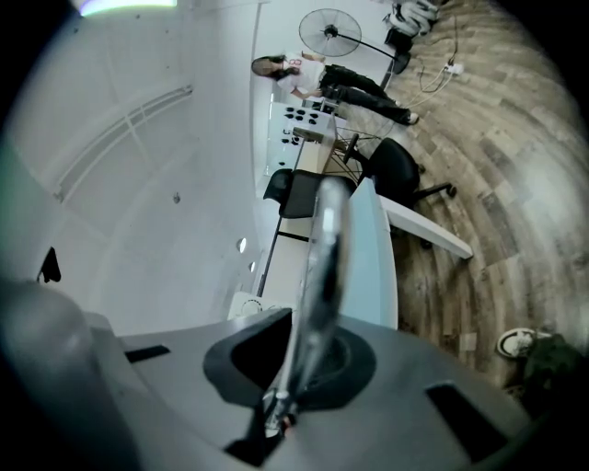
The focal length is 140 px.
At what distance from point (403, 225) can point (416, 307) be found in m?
0.781

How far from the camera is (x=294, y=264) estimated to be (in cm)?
108.6

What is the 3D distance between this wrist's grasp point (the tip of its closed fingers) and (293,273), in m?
0.969

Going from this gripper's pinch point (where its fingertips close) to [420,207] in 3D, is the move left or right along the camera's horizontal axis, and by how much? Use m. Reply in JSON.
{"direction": "right", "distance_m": 0.962}

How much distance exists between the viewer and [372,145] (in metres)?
1.687

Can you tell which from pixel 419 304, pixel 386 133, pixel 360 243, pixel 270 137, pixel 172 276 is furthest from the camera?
pixel 270 137

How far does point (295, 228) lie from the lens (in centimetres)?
122.8

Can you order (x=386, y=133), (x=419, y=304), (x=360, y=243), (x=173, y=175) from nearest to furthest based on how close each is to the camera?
(x=360, y=243) → (x=419, y=304) → (x=386, y=133) → (x=173, y=175)

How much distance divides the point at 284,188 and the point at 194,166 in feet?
11.052

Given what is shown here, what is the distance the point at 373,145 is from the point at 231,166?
3.095 metres

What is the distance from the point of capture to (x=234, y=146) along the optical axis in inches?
103.24

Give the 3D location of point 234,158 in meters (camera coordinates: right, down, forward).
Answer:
(-1.457, -1.908, 2.876)

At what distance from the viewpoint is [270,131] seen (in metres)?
3.937

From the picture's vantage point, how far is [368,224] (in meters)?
0.312

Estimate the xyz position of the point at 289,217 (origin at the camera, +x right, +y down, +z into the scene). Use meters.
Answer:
(-0.042, -0.143, 0.918)

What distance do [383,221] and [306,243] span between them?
89.4 centimetres

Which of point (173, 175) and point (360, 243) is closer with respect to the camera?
point (360, 243)

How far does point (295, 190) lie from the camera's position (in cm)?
102.1

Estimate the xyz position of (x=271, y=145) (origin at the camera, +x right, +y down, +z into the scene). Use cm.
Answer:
(-88.6, -335.3, 441.2)

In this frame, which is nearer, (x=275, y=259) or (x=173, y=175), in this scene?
(x=275, y=259)

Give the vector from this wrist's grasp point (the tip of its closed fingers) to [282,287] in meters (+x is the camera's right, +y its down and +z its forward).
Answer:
(-0.093, 0.304, 0.883)

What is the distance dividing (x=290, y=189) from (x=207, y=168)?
3.456m

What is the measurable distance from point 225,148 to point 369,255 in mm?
3640

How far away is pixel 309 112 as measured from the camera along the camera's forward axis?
10.864 ft

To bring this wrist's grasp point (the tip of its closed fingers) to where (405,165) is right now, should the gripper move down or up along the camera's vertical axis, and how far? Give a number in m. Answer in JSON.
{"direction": "up", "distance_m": 0.426}

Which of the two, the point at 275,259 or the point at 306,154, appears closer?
the point at 275,259

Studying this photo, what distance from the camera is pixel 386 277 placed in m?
0.221
